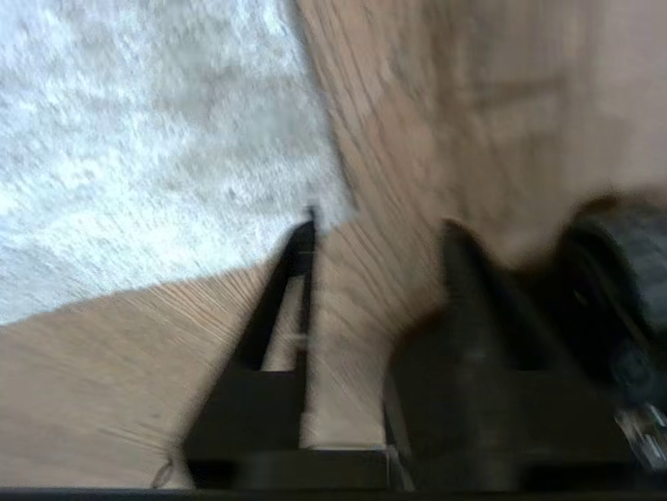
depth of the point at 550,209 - 0.435 metres
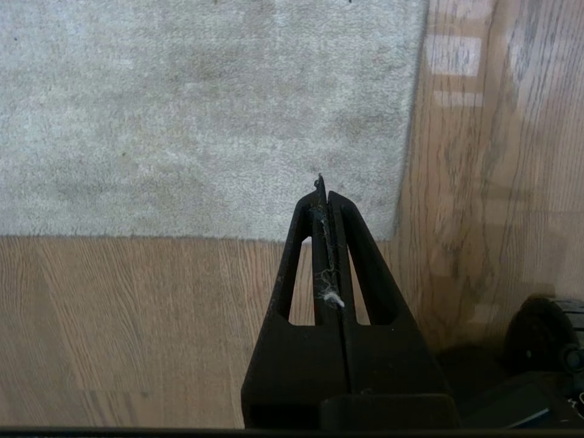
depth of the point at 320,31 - 0.414 metres
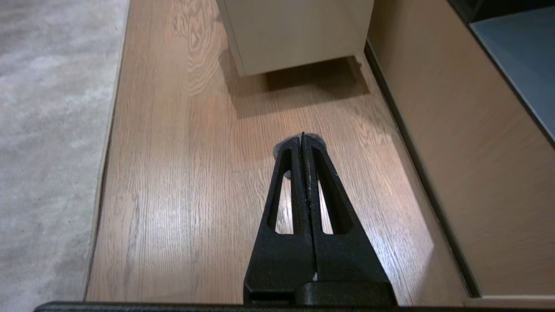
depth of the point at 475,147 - 0.510 metres
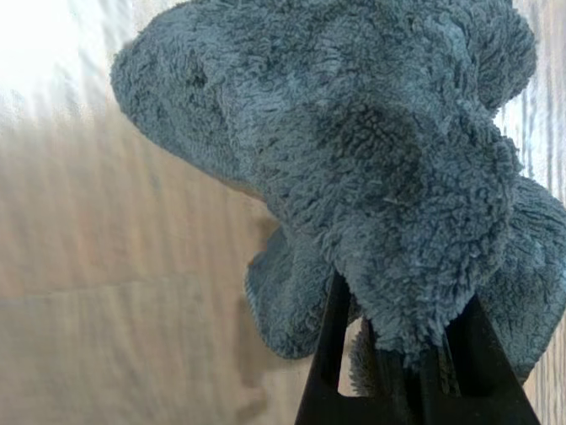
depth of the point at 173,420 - 0.303 metres
